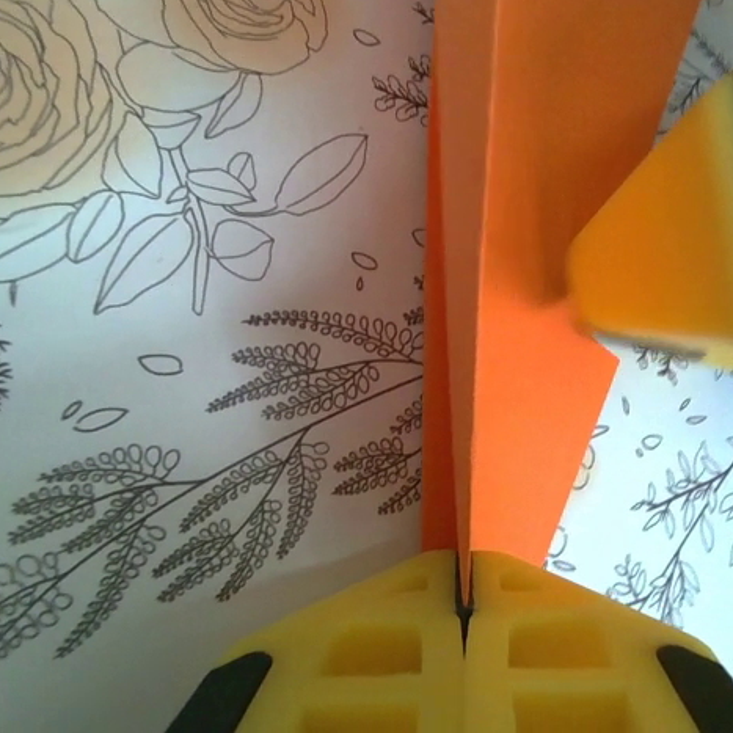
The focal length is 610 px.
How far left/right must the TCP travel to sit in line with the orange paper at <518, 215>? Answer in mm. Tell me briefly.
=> About 10 mm to the right.
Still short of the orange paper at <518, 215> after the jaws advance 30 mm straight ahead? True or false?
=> true
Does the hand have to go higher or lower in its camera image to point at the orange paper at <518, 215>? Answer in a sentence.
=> Go up to aim at the orange paper at <518, 215>.
